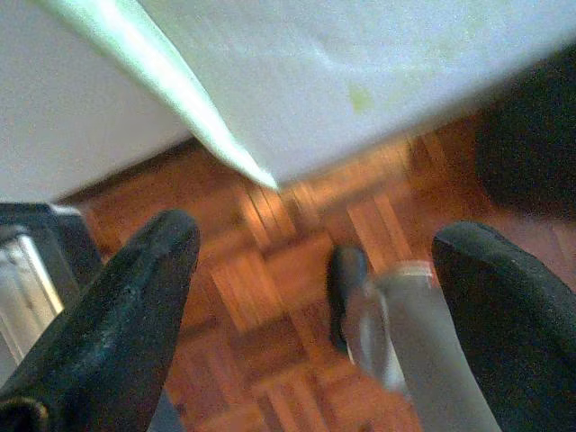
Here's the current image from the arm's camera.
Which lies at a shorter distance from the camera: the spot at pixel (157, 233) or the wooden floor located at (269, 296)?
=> the spot at pixel (157, 233)
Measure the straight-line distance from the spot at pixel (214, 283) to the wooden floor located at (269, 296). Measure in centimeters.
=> 10.4 cm
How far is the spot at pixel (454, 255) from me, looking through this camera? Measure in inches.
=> 3.5 in
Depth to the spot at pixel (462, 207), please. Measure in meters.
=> 0.677 m
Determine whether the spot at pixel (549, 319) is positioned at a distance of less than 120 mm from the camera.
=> yes
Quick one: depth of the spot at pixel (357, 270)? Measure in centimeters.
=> 64.9 cm
